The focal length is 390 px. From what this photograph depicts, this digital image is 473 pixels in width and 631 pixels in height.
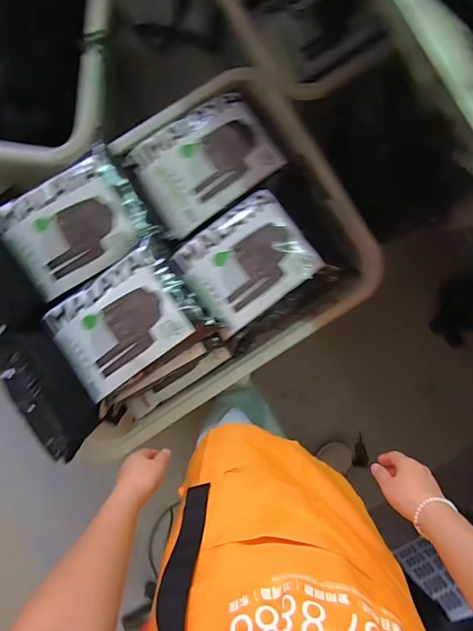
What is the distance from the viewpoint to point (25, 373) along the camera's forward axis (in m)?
0.667

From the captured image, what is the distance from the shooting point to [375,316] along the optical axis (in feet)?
4.757

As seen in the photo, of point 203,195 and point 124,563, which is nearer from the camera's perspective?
point 124,563

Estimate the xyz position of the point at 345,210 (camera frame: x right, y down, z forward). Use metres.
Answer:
(0.245, -0.235, 0.863)

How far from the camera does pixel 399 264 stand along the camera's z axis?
1354mm

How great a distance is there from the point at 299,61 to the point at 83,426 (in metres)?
0.957

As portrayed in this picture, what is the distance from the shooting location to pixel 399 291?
4.538 feet

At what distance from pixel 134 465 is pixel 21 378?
28.9 cm

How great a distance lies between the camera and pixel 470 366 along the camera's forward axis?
1.229 m

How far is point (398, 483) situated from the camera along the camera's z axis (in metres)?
0.498

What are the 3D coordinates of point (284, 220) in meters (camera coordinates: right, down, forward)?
(0.095, -0.188, 0.766)

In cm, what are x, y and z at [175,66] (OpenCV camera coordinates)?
(-16.4, -67.0, 103.8)

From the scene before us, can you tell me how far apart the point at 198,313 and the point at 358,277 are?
1.239 ft

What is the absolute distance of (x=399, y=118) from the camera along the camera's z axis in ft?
2.347

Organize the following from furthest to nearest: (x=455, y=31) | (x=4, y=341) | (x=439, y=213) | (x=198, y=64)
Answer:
(x=198, y=64)
(x=439, y=213)
(x=4, y=341)
(x=455, y=31)

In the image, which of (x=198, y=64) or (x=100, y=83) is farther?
(x=198, y=64)

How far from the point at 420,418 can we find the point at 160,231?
113.3 centimetres

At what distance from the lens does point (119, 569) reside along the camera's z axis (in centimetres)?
37.4

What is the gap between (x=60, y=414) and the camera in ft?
2.258

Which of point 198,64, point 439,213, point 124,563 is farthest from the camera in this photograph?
point 198,64

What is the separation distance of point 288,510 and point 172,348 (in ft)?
1.243

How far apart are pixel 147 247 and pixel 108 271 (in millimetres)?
94

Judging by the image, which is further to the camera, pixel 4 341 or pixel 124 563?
pixel 4 341
